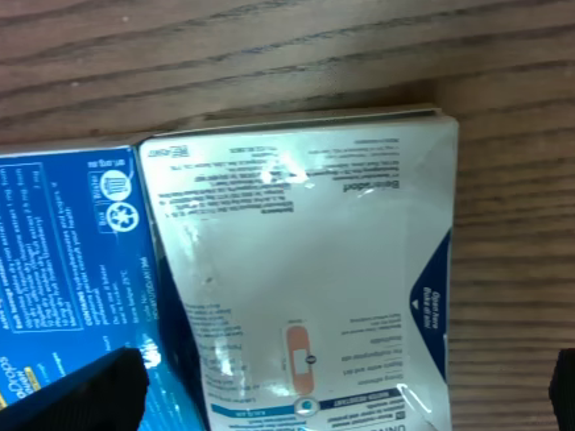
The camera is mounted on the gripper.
### To line the tool tip up with the white box near (301, 203), do you move up or down in the image? Answer in a sentence.
Seen from the hand camera, aiming at the white box near (301, 203) calls for a shift up.

### The blue box near (44, 276): still ahead of the fingertips after they advance 0.018 metres in the direction they face?
yes

### Advance the TCP 0.05 metres along its approach direction: would it remain short of the white box near (301, 203)?
no

### What lateral correction lines the TCP up with the white box near (301, 203)? Roughly is fine. Answer in a sentence.
I need to move sideways to line up with the white box near (301, 203), and the move is 0.01 metres to the left.

### Should the hand be moved left or right to match up with the blue box near (44, 276)? Answer in a sentence.
To bring the tool in line with the blue box near (44, 276), nudge it left.

